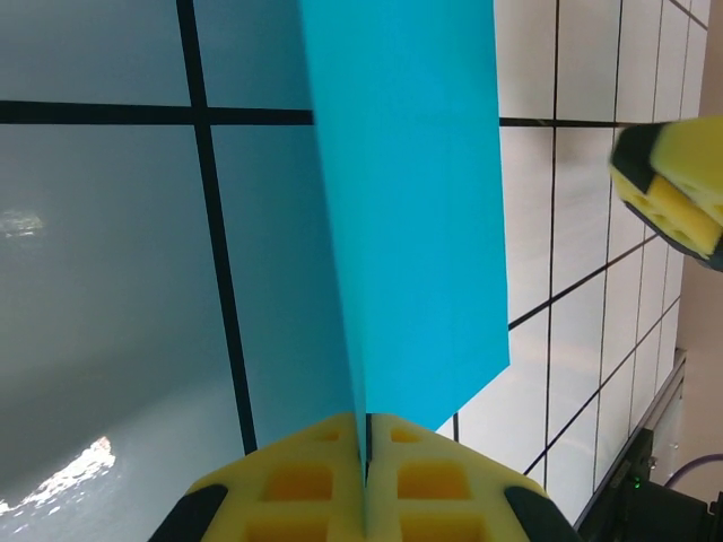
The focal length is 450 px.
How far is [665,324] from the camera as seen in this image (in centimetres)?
50.9

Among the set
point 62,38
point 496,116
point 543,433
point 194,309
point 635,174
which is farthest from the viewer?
point 543,433

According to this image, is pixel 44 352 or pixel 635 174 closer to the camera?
pixel 44 352

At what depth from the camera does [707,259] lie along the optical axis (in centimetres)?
18.2

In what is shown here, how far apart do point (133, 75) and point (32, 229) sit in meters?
0.037

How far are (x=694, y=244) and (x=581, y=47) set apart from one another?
0.448 feet

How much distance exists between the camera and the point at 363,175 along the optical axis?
14.2 centimetres

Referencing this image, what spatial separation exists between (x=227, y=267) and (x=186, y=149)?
0.030m

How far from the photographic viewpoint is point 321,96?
126 millimetres

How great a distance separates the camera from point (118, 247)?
9.4 centimetres

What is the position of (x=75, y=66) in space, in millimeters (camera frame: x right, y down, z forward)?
(-55, -40, 85)

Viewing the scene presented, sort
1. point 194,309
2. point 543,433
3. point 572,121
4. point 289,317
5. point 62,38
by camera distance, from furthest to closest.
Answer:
point 543,433, point 572,121, point 289,317, point 194,309, point 62,38

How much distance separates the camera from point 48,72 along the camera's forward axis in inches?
3.24

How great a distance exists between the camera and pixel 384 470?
0.219 ft

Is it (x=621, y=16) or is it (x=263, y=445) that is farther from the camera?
(x=621, y=16)

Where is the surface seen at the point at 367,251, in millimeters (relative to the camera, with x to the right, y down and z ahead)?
(3, -7, 148)

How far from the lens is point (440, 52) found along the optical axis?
0.524 ft

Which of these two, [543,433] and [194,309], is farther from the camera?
[543,433]

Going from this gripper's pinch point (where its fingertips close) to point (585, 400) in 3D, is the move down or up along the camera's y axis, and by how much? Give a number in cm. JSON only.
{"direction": "down", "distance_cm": 6.1}

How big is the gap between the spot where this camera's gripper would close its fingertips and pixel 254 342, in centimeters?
4.4

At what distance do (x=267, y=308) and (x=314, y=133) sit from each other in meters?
0.051

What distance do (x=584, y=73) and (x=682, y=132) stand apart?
14.1cm

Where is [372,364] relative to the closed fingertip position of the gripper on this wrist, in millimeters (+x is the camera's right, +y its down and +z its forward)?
(3, -3, 62)

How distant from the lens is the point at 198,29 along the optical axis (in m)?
0.101

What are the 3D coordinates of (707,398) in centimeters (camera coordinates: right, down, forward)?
(49.5, 17.7, 62.8)

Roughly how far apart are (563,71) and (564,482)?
275mm

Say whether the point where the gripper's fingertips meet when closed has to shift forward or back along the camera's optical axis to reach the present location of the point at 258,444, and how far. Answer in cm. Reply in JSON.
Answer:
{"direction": "forward", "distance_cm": 3.3}
